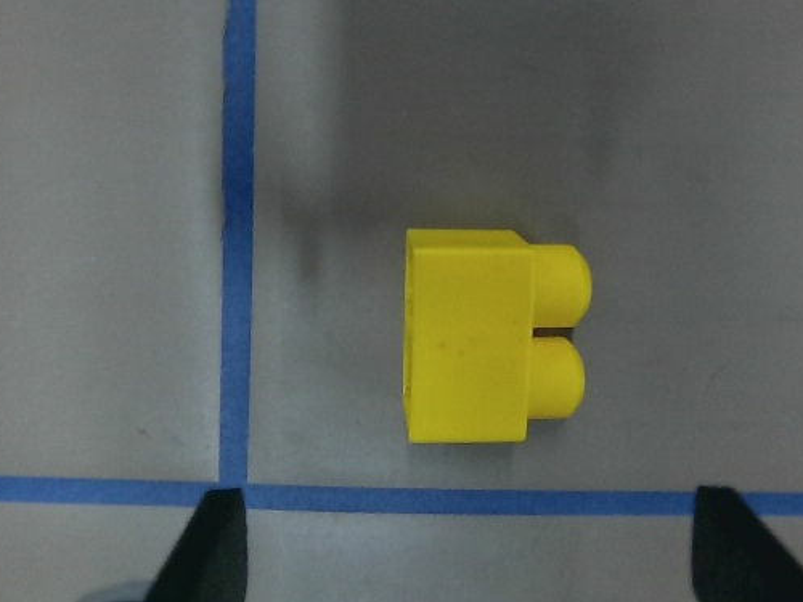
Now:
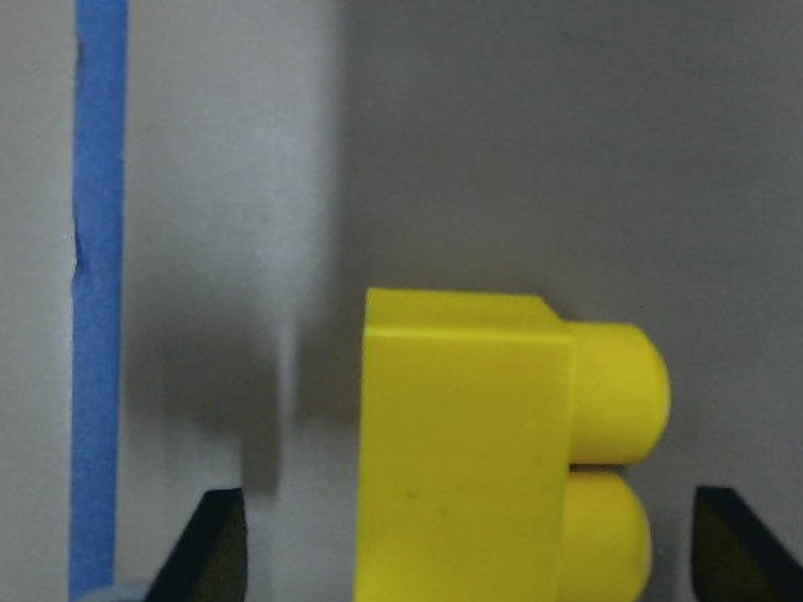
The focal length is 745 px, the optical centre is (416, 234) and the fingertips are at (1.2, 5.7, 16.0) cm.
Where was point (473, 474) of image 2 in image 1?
[478, 333]
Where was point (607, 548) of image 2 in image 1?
[559, 379]
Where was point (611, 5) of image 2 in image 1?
[549, 48]
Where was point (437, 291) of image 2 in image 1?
[450, 227]
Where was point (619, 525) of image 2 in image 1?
[565, 364]
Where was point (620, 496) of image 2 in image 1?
[565, 347]
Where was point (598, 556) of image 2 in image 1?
[553, 382]
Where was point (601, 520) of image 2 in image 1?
[554, 361]
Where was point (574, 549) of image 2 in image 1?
[538, 379]
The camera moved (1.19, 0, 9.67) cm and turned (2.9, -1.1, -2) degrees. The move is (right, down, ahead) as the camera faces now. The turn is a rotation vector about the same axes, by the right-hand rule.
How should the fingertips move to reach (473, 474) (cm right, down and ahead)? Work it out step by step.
Match in image 1: (478, 333)
Lens distortion: small
With the camera's turn undone = (478, 333) rotated by (-2.9, 1.1, 2) degrees = (489, 374)
Shift in y = 374 − 474 = -100 px
Pixels from centre = 374 − 234 = 140 px
Depth = (focal length × move down − pixels from centre × move ahead) ÷ shift = (745 × 0 − 140 × 9.67) ÷ (-100) = (0 − 1353.8) ÷ (-100) = -1353.8 ÷ (-100) = 13.5 cm
Right of the camera = (x − centre x) × depth ÷ focal length = (473 − 416) × 13.5 ÷ 745 = 1.0 cm
Down from the camera = (y − centre y) × depth ÷ focal length = (474 − 234) × 13.5 ÷ 745 = 4.3 cm
From the fingertips = (right, down, depth) − fingertips = (1.0, 4.3, 13.5) − (1.2, 5.7, 16.0) = (-0.2, -1.4, -2.5) cm
Between the fingers? maybe
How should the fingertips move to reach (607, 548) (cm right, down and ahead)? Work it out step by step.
Match in image 1: (559, 379)
Lens distortion: small
With the camera's turn undone = (559, 379) rotated by (-2.9, 1.1, 2) degrees = (570, 424)
Shift in y = 424 − 548 = -124 px
Pixels from centre = 424 − 234 = 190 px
Depth = (focal length × move down − pixels from centre × move ahead) ÷ shift = (745 × 0 − 190 × 9.67) ÷ (-124) = (0 − 1837.3) ÷ (-124) = -1837.3 ÷ (-124) = 14.8 cm
Right of the camera = (x − centre x) × depth ÷ focal length = (607 − 416) × 14.8 ÷ 745 = 3.8 cm
Down from the camera = (y − centre y) × depth ÷ focal length = (548 − 234) × 14.8 ÷ 745 = 6.2 cm
From the fingertips = (right, down, depth) − fingertips = (3.8, 6.2, 14.8) − (1.2, 5.7, 16.0) = (2.6, 0.5, -1.2) cm
Between the fingers? maybe
